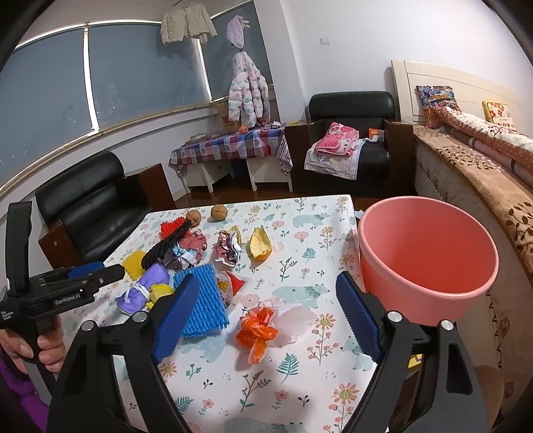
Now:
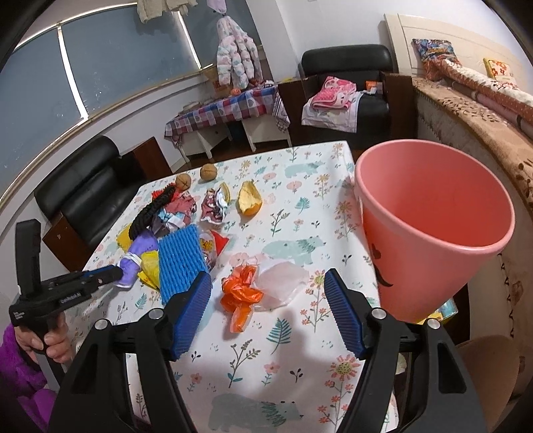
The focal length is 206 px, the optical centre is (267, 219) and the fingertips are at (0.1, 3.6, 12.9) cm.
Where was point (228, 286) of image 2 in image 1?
[247, 324]
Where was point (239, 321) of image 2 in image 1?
[257, 354]
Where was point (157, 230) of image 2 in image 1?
[168, 262]
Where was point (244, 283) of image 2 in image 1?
[262, 322]
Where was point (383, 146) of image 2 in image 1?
[385, 203]
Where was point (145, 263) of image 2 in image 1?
[156, 294]
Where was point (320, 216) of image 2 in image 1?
[325, 266]
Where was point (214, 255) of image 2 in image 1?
[229, 295]
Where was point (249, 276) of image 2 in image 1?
[267, 316]
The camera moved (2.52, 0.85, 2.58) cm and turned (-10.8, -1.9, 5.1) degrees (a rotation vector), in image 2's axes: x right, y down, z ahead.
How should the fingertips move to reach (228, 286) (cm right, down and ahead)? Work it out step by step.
In image 1: (247, 324)
Lens distortion: significant, but it mostly cancels in the depth
Without the rotation = (247, 324) rotated by (10.8, 1.9, -5.1) degrees = (262, 280)
Shift in x = 262 - 228 = 34 px
Pixels from centre = 262 - 267 = -5 px
Depth = (focal length · move right - pixels from centre · move ahead) / shift = (206 · 2.52 - (-5) · 2.58) / 34 = (519.12 - (-12.9)) / 34 = 532.02 / 34 = 15.6 cm
Right of the camera ≈ -3.1 cm
Down from the camera ≈ 5.3 cm
From the fingertips = (right, down, depth) - fingertips = (-3.1, 5.3, 15.6) - (0.1, 3.6, 12.9) = (-3.2, 1.7, 2.7) cm
If I closed now, would that point be between the fingertips? no
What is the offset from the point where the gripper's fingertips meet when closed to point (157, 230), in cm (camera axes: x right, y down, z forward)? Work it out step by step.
In image 1: (168, 262)
Lens distortion: too large to triangulate
Depth ≈ 28.5 cm
Right of the camera ≈ -17.0 cm
Down from the camera ≈ 1.6 cm
From the fingertips = (right, down, depth) - fingertips = (-17.0, 1.6, 28.5) - (0.1, 3.6, 12.9) = (-17.1, -2.0, 15.6) cm
If I closed now, would that point be between the fingertips? no
